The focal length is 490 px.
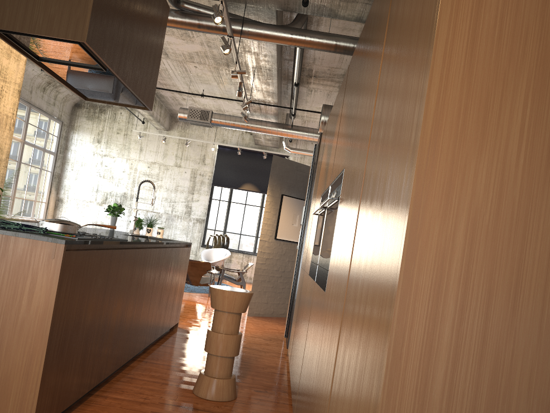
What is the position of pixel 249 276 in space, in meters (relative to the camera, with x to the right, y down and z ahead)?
(-0.85, 2.38, 16.67)

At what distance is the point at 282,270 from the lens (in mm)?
9846

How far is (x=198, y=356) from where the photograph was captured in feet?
18.8

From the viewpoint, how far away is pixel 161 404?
3985mm

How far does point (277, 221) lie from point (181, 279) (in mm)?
3130

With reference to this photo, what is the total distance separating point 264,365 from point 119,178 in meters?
12.6

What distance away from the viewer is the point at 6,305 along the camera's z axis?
2980 millimetres

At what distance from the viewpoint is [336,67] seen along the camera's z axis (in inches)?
410

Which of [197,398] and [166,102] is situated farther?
[166,102]

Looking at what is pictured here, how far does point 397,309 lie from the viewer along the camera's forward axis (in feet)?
4.34

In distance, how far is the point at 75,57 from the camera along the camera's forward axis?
3.56m

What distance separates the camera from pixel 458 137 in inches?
53.3

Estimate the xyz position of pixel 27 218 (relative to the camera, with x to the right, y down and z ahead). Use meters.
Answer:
(-7.67, 0.38, 15.29)

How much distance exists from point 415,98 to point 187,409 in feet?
11.0

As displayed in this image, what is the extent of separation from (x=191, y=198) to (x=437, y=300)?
15.9m

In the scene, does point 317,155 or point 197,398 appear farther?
point 317,155

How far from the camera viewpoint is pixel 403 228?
136 centimetres

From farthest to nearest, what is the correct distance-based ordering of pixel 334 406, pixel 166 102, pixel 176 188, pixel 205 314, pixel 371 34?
pixel 176 188
pixel 166 102
pixel 205 314
pixel 371 34
pixel 334 406

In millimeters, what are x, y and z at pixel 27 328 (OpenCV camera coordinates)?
(-1498, 740, 2968)

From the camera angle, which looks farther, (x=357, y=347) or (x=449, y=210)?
(x=357, y=347)

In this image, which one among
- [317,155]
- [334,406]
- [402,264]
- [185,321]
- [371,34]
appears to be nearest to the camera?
[402,264]

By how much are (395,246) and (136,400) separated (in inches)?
130

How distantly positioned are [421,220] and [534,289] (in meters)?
0.35
